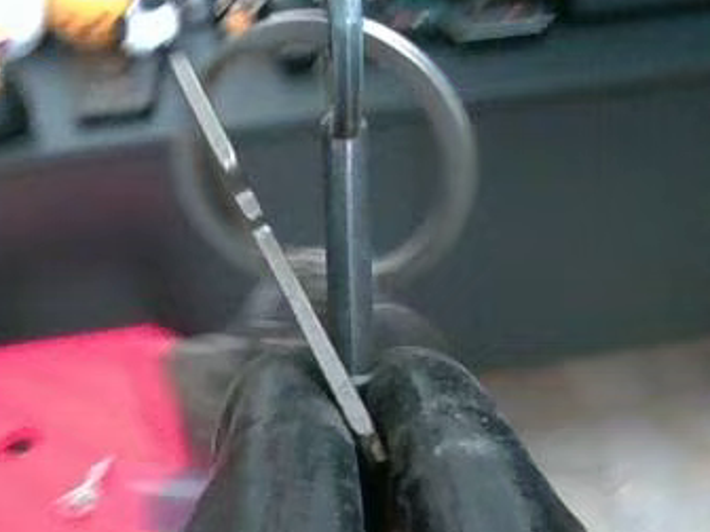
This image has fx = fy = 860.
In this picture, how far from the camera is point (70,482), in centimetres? Its depth is about 54.2 cm.
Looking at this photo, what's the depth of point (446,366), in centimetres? Approximately 8.5 cm.
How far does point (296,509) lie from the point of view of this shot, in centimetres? About 6.1 cm.
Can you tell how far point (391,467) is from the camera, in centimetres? It's 7.4 cm away.
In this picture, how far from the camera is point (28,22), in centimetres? Around 95.0 cm.
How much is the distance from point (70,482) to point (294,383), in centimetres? That's roughly 51.5 cm.
